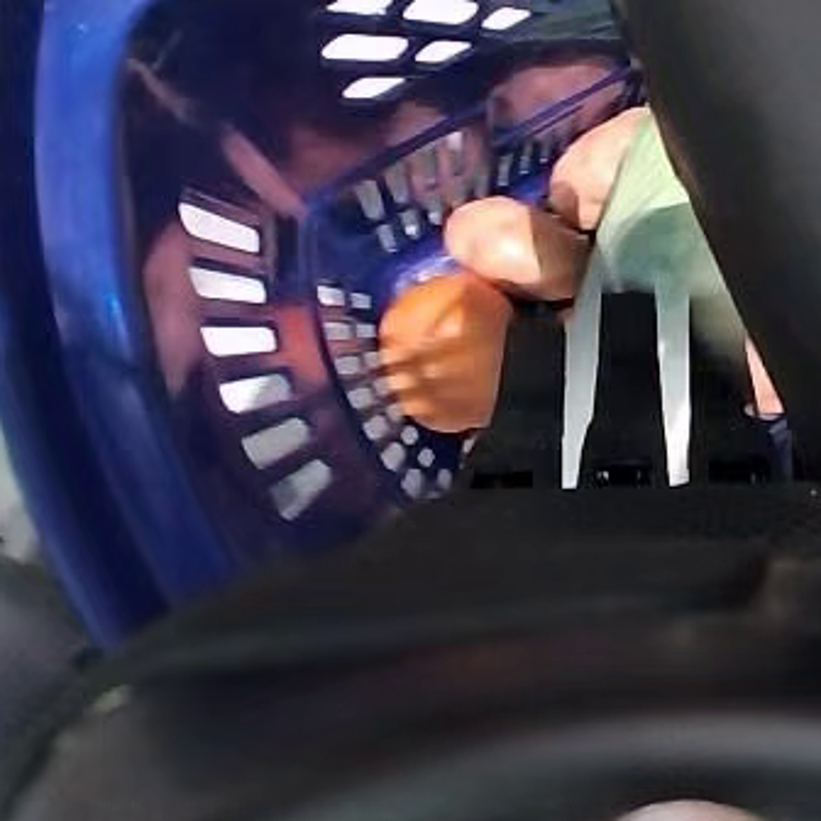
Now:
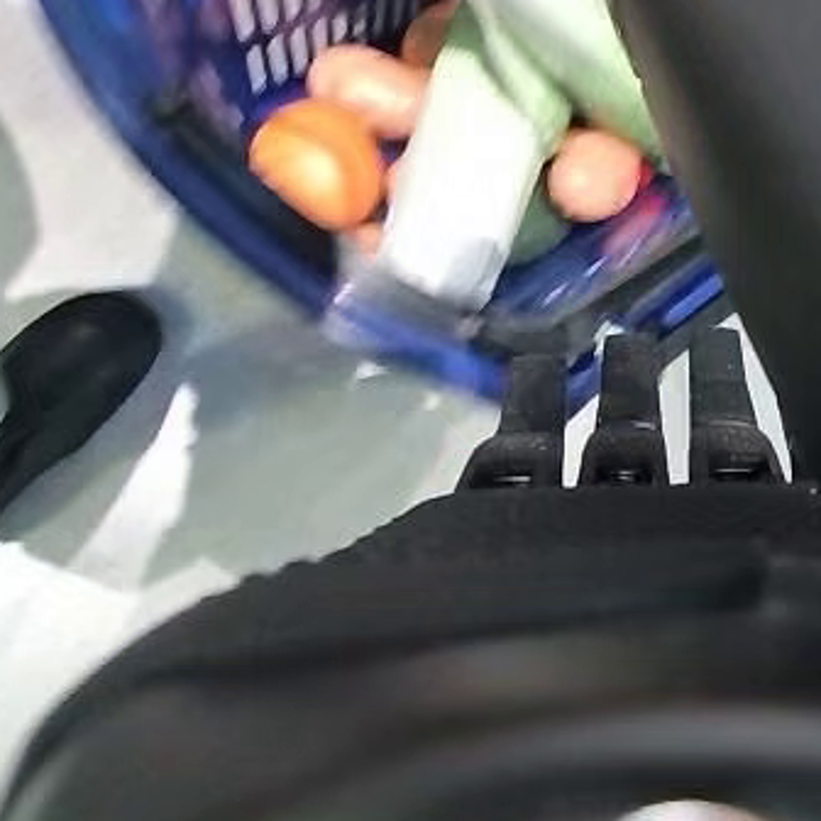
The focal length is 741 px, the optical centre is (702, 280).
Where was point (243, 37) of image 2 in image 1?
[373, 216]
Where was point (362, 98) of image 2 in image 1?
[509, 264]
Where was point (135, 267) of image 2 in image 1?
hidden
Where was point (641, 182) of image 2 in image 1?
out of view
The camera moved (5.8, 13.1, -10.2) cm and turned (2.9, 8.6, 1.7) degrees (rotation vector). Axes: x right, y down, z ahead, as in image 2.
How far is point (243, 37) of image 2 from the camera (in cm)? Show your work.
Match in image 1: (373, 216)
Lens distortion: small
Without the rotation = (373, 216) rotated by (-2.9, -8.6, -1.7) degrees = (229, 262)
Disparity in y = 262 - 37 = 225 px
Pixels from centre = 262 - 280 = -18 px
Depth = (focal length × move down - pixels from centre × move ahead) / disparity = (741 × 13.1 - (-18) × (-10.2)) / 225 = (9707.1 - 183.6) / 225 = 9523.5 / 225 = 42.3 cm
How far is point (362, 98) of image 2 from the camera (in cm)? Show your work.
Match in image 1: (509, 264)
Lens distortion: small
Without the rotation = (509, 264) rotated by (-2.9, -8.6, -1.7) degrees = (384, 309)
Disparity in y = 309 - 98 = 211 px
Pixels from centre = 309 - 280 = 29 px
Depth = (focal length × move down - pixels from centre × move ahead) / disparity = (741 × 13.1 - 29 × (-10.2)) / 211 = (9707.1 - (-295.8)) / 211 = 10002.9 / 211 = 47.4 cm
